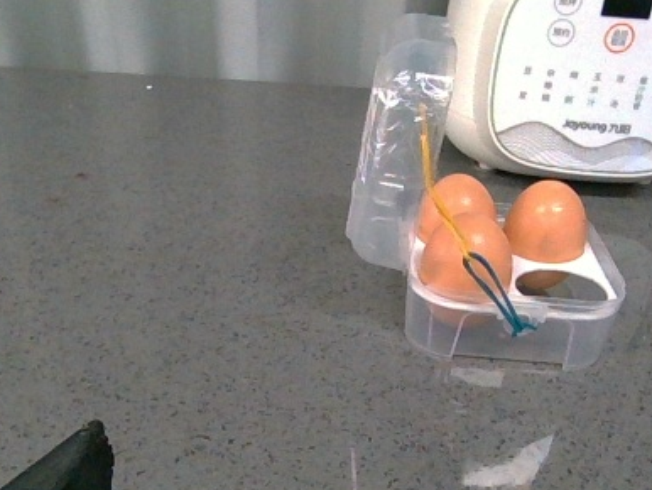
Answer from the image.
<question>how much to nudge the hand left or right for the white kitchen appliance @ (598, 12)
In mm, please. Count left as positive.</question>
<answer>-166</answer>
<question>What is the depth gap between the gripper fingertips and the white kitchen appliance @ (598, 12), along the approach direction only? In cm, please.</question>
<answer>38.5</answer>
